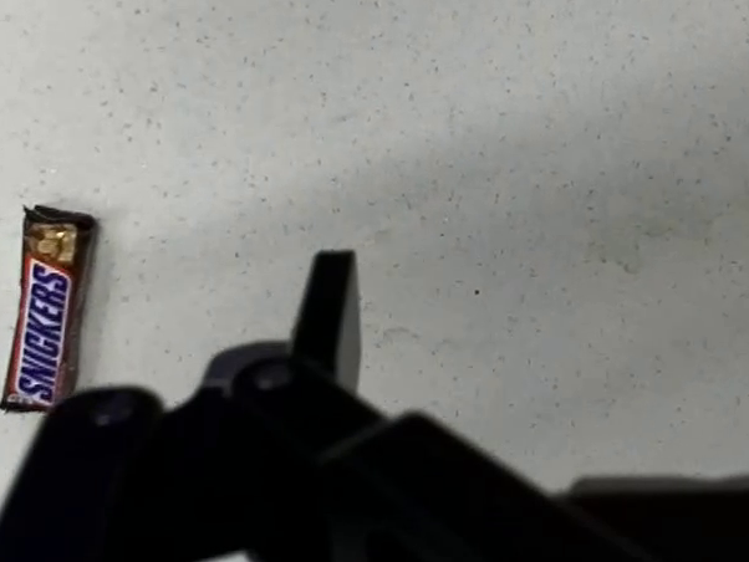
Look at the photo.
Okay, and how long is the brown chocolate bar?
0.110 m
I want to know how far the brown chocolate bar is from the camera.
0.474 m
